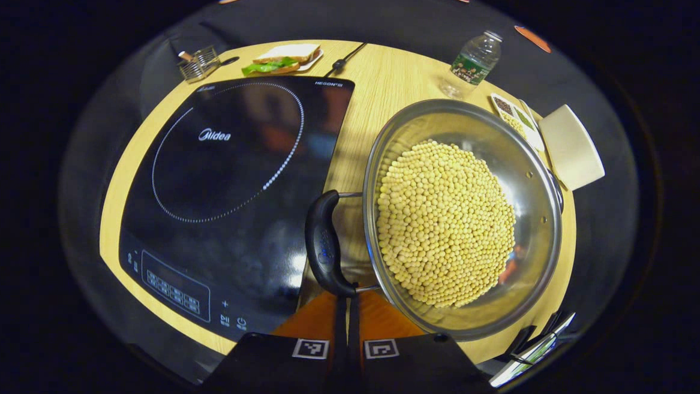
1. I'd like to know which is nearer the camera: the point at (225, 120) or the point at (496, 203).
The point at (225, 120).
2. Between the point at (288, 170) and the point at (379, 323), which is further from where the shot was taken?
The point at (288, 170) is the more distant one.
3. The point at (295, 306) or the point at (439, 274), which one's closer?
The point at (295, 306) is in front.
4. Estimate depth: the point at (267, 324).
Looks like 100 mm.
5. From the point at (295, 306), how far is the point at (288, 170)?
About 113 mm apart.
